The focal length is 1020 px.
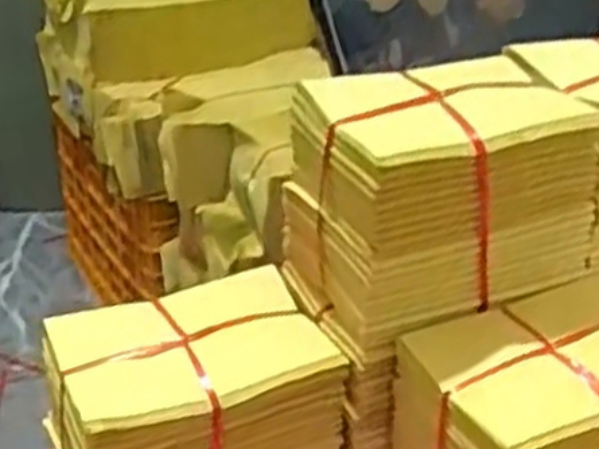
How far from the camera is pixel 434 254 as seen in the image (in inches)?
23.06

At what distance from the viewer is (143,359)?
0.61m

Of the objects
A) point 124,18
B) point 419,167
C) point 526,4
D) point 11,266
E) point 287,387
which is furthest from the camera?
point 11,266

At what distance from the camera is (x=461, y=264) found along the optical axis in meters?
0.60

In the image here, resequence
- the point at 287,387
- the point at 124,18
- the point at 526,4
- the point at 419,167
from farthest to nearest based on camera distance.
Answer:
1. the point at 124,18
2. the point at 526,4
3. the point at 287,387
4. the point at 419,167

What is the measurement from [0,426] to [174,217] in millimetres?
529

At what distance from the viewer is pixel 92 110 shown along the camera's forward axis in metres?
2.03

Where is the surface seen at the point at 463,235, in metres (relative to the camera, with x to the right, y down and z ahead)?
(0.095, 0.007, 0.585)

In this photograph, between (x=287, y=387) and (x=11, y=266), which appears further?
(x=11, y=266)

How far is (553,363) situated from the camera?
573 mm

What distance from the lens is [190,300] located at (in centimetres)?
67.4

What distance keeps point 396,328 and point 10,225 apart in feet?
6.71

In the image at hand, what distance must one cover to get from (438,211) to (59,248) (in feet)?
6.45

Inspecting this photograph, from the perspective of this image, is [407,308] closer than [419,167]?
No

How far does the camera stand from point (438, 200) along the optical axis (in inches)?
22.15

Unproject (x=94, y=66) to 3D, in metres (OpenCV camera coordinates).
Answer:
(-0.403, -0.311, 2.001)

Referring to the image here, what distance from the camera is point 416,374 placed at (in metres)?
0.62

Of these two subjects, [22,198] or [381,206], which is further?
[22,198]

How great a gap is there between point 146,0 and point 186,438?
1.47m

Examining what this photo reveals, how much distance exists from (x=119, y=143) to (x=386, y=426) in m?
1.38

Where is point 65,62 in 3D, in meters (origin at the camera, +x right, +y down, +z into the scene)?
(-0.516, -0.358, 2.242)

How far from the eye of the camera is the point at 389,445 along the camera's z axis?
0.64 meters

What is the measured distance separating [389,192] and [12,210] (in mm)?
2153
